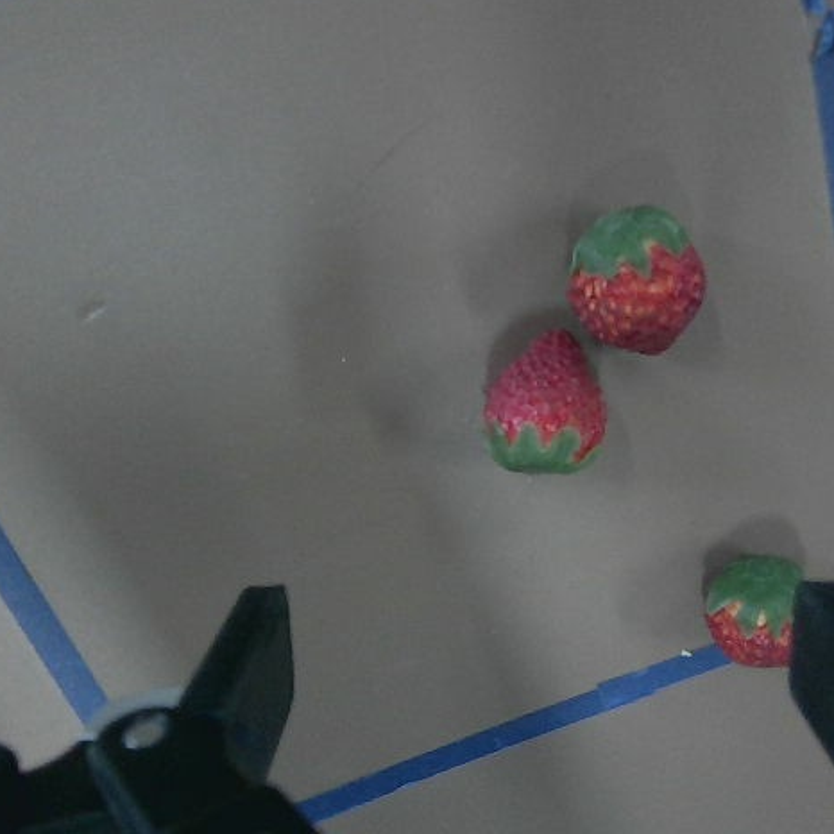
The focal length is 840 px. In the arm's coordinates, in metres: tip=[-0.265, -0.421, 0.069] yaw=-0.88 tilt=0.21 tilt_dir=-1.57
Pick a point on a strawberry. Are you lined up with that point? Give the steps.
Strawberry: at (634, 271)
Where the gripper would land: (485, 459)
Gap right in the image ≈ 0.030 m
Gap up in the image ≈ 0.054 m
Image right, in the arm's axes = (cos(yaw), sin(yaw)) = (cos(-0.88), sin(-0.88)) = (0.637, -0.771)
Image up, in the arm's axes = (-sin(yaw), cos(yaw)) = (0.771, 0.637)
Move = gap right * image right + gap up * image up = 0.030 * (0.637, -0.771) + 0.054 * (0.771, 0.637) = (0.061, 0.011) m
Target = tip + move = (-0.265, -0.421) + (0.061, 0.011) = (-0.204, -0.410) m
Length of the move = sqrt(0.061^2 + 0.011^2) = 0.062 m
Lined up (within 0.02 m)? 0.062 >= 0.02, so no
